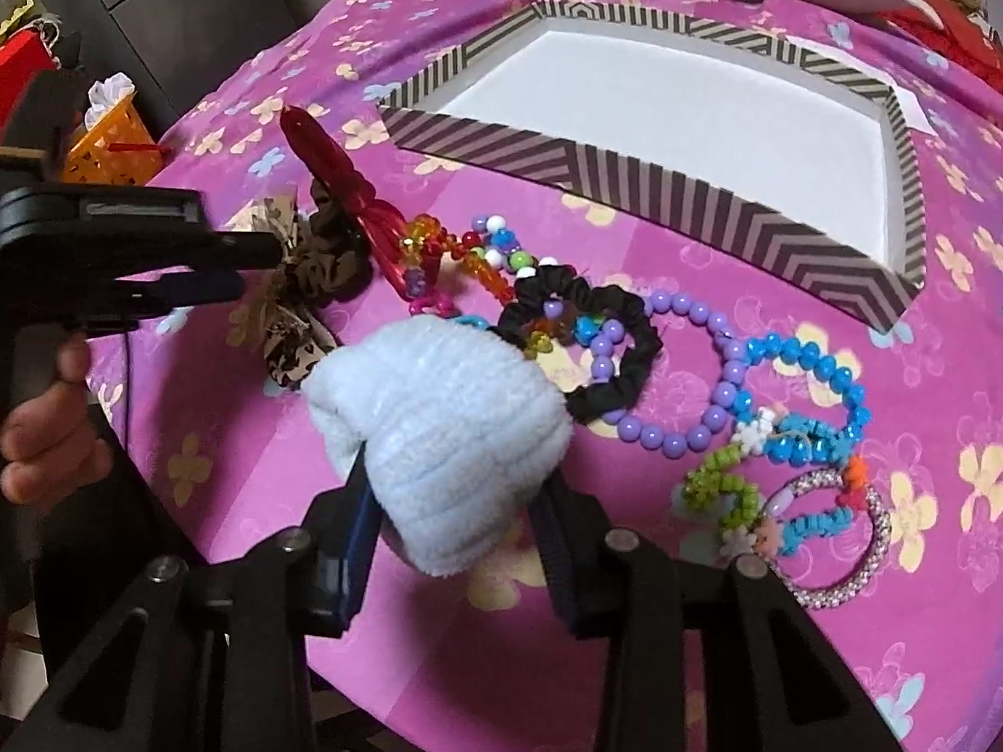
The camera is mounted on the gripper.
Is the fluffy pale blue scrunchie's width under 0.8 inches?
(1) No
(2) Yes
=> (1) No
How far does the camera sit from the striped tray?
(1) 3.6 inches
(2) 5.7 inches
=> (2) 5.7 inches
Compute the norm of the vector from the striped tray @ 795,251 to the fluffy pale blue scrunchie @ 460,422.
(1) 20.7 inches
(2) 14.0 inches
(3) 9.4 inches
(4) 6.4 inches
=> (4) 6.4 inches
